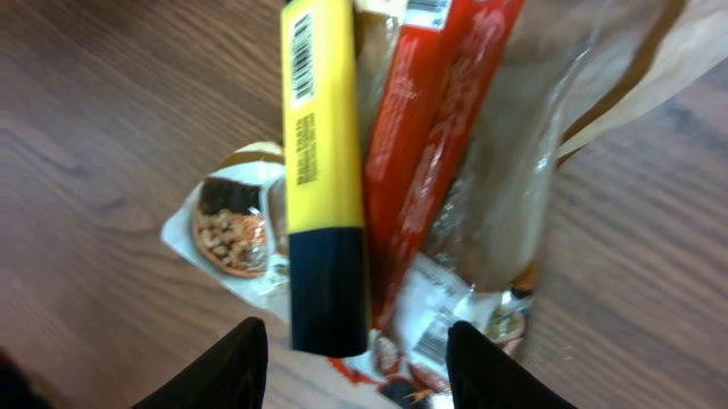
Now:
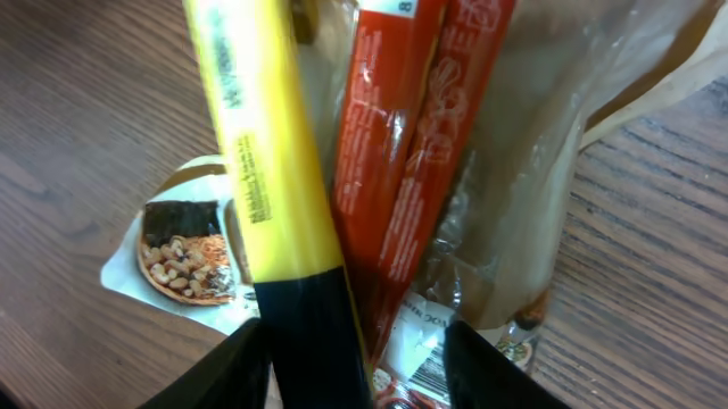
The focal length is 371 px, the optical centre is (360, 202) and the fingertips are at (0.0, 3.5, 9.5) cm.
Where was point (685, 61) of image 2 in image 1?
[641, 80]
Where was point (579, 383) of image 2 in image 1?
[555, 351]
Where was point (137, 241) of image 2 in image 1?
[194, 206]
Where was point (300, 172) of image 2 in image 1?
[345, 144]
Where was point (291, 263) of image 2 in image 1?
[326, 215]
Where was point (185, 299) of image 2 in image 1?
[223, 266]
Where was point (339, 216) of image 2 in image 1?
[367, 185]
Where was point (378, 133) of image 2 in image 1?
[408, 113]
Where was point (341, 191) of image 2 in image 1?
[373, 162]
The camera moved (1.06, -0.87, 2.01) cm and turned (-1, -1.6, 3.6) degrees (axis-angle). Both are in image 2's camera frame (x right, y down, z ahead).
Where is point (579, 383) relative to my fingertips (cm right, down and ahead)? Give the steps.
Match in image 1: (555, 351)
Lens distortion: small
Corrected for the turn = (555, 351) rotated by (1, 1.6, -3.6) degrees = (576, 333)
Parallax in y = 333 - 383 = -50 px
Pixels from centre = 333 - 202 = 131 px
Depth = (focal length * move down - pixels from centre * move ahead) / parallax = (371 * (-0.87) - 131 * 2.01) / (-50) = (-322.77 - 263.31) / (-50) = -586.08 / (-50) = 11.7 cm
Right of the camera = (x - centre x) * depth / focal length = (579 - 360) * 11.7 / 371 = 6.9 cm
Down from the camera = (y - centre y) * depth / focal length = (383 - 202) * 11.7 / 371 = 5.7 cm
From the fingertips = (right, down, depth) - fingertips = (6.9, 5.7, 11.7) - (0.0, 3.5, 9.5) = (6.9, 2.2, 2.2) cm
Between the fingers? no
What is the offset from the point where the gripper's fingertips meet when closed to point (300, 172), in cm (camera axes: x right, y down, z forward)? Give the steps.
Match in image 1: (345, 144)
Lens distortion: small
Corrected for the turn = (345, 144) rotated by (1, 1.6, -3.6) degrees = (352, 138)
Parallax in x = 352 - 300 = 52 px
Pixels from centre = 352 - 360 = -8 px
Depth = (focal length * move right - pixels from centre * move ahead) / parallax = (371 * 1.06 - (-8) * 2.01) / 52 = (393.26 - (-16.08)) / 52 = 409.34 / 52 = 7.9 cm
Right of the camera = (x - centre x) * depth / focal length = (300 - 360) * 7.9 / 371 = -1.3 cm
Down from the camera = (y - centre y) * depth / focal length = (172 - 202) * 7.9 / 371 = -0.6 cm
From the fingertips = (right, down, depth) - fingertips = (-1.3, -0.6, 7.9) - (0.0, 3.5, 9.5) = (-1.3, -4.1, -1.6) cm
Between the fingers? no
